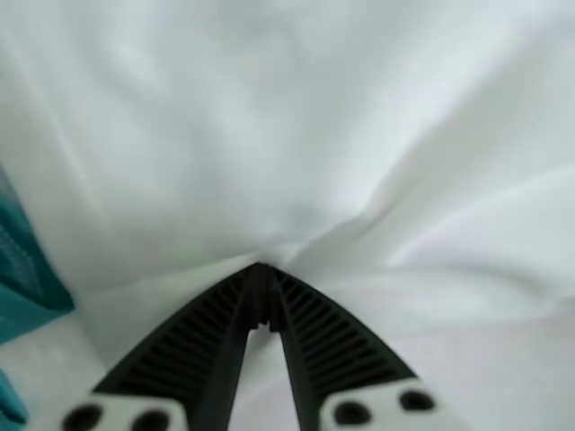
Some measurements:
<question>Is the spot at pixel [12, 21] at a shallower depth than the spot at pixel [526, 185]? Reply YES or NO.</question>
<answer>YES</answer>
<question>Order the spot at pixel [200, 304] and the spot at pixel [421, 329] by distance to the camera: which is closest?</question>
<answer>the spot at pixel [200, 304]</answer>
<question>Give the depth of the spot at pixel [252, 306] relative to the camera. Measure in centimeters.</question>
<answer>13.9 centimetres</answer>
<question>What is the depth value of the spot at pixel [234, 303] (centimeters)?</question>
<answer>13.1 centimetres</answer>
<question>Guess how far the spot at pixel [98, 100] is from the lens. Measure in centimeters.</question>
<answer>12.2 centimetres</answer>
